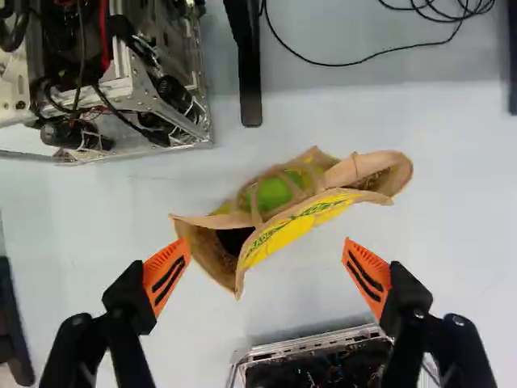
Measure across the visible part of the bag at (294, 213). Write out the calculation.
Real size: about 45.0 cm
Edge pixels: (196, 260), (409, 159)
Size in pixels = sqrt((409 - 196)^2 + (260 - 159)^2) = 236 px
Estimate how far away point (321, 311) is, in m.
0.698
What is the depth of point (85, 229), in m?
0.736
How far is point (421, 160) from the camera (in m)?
0.631
